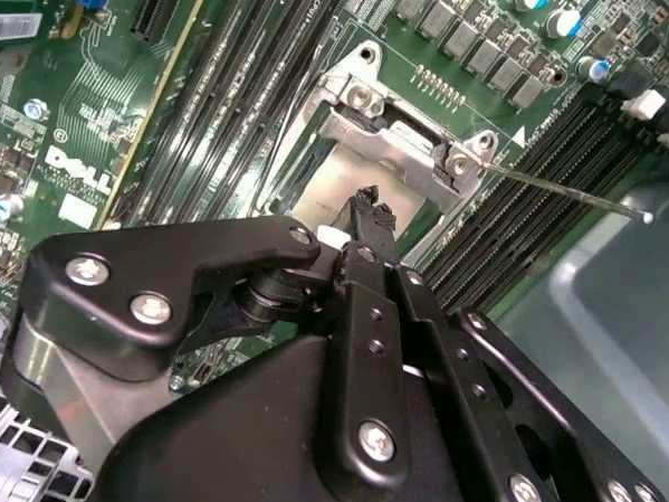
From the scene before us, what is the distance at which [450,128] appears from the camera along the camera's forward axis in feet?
0.545

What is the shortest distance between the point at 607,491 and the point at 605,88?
0.127 meters

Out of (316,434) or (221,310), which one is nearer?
(316,434)

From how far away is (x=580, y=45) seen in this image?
153 mm

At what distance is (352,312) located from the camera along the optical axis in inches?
3.55

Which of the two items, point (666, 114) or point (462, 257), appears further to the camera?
point (462, 257)

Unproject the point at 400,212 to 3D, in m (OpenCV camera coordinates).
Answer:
(0.026, -0.015, 0.175)

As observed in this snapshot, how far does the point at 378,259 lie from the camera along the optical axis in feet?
0.423

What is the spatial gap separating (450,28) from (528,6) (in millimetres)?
25

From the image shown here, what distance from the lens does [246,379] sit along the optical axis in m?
0.071

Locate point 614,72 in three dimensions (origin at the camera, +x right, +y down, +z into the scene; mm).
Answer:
(100, -64, 156)

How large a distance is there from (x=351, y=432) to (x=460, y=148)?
0.130 meters

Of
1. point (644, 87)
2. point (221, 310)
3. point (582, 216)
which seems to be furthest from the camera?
point (582, 216)

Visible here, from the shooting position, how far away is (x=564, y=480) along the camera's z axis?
0.295 feet

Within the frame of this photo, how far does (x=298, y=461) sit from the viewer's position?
0.062 metres

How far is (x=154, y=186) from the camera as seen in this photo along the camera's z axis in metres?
0.173

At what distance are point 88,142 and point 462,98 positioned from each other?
0.468 ft

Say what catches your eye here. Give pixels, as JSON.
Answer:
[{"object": "thin wire lever", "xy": [556, 188]}]
